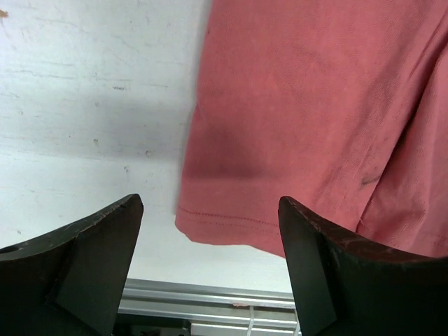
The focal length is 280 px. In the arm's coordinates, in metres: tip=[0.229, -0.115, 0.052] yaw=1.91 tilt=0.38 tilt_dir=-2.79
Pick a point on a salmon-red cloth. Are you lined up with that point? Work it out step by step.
Salmon-red cloth: at (320, 111)
Where the gripper would land: (211, 170)
Error right in the picture ≈ 0.066 m
Error up in the picture ≈ 0.038 m
Picture right, in the arm's axes = (cos(yaw), sin(yaw)) = (cos(1.91), sin(1.91)) = (-0.333, 0.943)
Picture up, in the arm's axes = (-sin(yaw), cos(yaw)) = (-0.943, -0.333)
Move = error right × picture right + error up × picture up = 0.066 × (-0.333, 0.943) + 0.038 × (-0.943, -0.333) = (-0.058, 0.050) m
Goal = tip + move = (0.229, -0.115) + (-0.058, 0.050) = (0.171, -0.065) m
Length of the move = √((-0.058)² + 0.050²) = 0.077 m
Lined up (within 0.02 m)? 0.077 ≥ 0.02, so no
